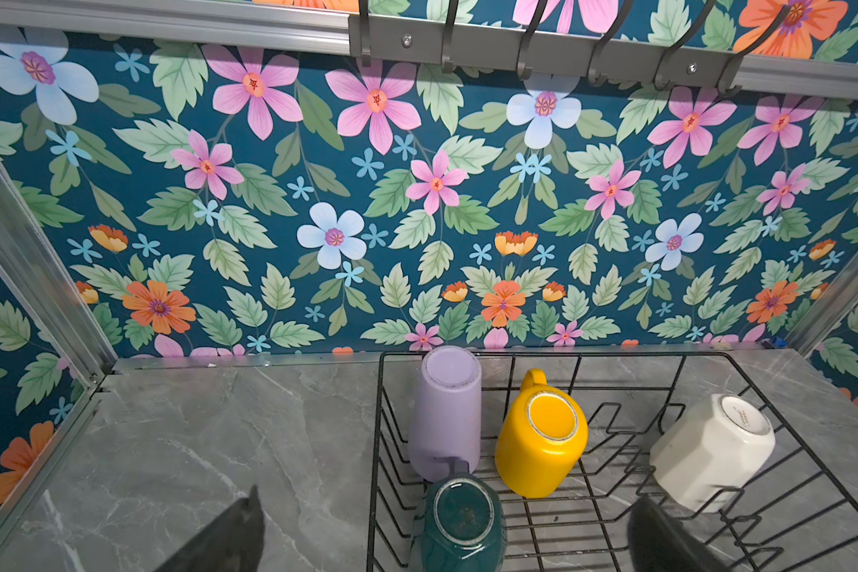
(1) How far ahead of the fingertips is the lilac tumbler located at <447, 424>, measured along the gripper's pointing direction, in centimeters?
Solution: The lilac tumbler located at <447, 424> is 21.8 centimeters ahead.
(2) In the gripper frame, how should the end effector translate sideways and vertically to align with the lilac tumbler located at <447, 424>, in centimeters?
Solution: To line the gripper up with the lilac tumbler located at <447, 424> in its own frame, it should move 0.4 centimeters right and 17.3 centimeters down.
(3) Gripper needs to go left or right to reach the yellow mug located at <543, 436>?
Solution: The answer is right.
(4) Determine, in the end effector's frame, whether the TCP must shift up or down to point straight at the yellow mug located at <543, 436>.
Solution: In the gripper frame, pointing straight at the yellow mug located at <543, 436> requires the gripper to move down.
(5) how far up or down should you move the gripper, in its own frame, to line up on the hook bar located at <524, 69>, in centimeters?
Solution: The up/down move of the end effector in its own frame that lines it up with the hook bar located at <524, 69> is 11.9 centimeters up.
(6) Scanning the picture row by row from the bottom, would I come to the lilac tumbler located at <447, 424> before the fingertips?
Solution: No.
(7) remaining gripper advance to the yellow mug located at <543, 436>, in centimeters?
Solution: Estimated 20.1 centimeters.
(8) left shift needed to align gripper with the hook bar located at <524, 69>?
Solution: No
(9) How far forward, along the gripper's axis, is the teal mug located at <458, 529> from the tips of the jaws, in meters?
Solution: Still 0.115 meters.
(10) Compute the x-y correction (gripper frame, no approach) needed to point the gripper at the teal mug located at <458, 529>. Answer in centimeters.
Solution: To center the teal mug located at <458, 529> on the tool axis, the gripper moves 1.1 centimeters right and 17.1 centimeters down.
